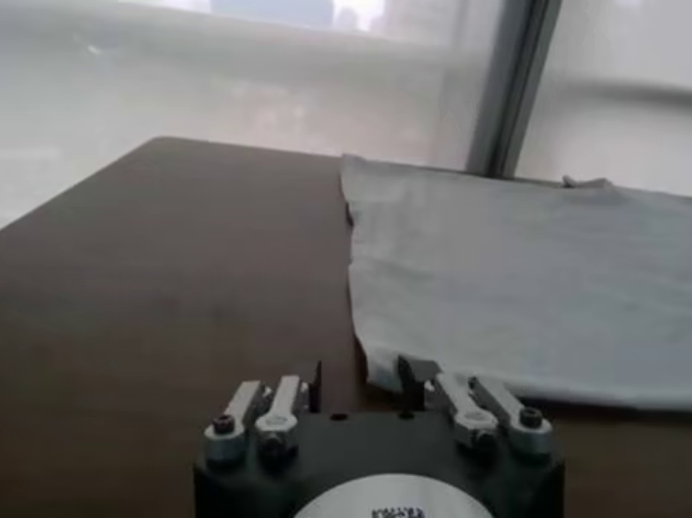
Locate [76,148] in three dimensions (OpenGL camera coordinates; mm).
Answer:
(-486, 199, -833)

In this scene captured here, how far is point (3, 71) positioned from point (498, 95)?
0.846 meters

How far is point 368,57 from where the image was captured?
2.604ft

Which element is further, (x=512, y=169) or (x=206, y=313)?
(x=512, y=169)

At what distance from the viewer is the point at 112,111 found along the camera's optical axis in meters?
0.808

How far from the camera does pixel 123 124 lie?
2.685 ft

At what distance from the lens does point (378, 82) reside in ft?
2.667

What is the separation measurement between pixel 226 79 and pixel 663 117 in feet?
2.600

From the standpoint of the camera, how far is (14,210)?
880 millimetres

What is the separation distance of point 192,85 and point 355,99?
0.282 meters

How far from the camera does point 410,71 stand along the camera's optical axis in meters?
0.807

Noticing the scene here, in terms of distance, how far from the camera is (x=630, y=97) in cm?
83.8

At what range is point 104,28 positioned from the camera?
0.750 meters

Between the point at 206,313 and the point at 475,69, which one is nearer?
the point at 206,313

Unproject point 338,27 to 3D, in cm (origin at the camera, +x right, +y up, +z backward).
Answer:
(-1.2, 38.2, -77.1)

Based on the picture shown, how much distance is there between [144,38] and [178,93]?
0.095 metres

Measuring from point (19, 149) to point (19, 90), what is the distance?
0.344 feet

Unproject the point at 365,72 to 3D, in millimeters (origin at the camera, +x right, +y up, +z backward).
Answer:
(34, 321, -805)

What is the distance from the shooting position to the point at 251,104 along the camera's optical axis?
0.818 meters

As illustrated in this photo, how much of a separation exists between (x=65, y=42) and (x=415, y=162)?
62.4 centimetres

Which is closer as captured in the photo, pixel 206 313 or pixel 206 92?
pixel 206 313
